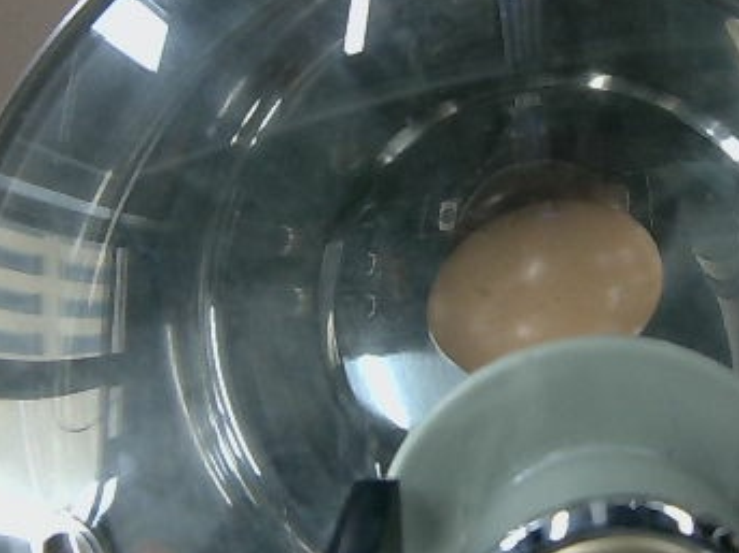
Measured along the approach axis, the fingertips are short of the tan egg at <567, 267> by 9 centimetres.
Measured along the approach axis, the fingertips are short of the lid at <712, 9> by 9 centimetres.
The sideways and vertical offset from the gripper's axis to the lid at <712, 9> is 3 centimetres to the right and 9 centimetres up.
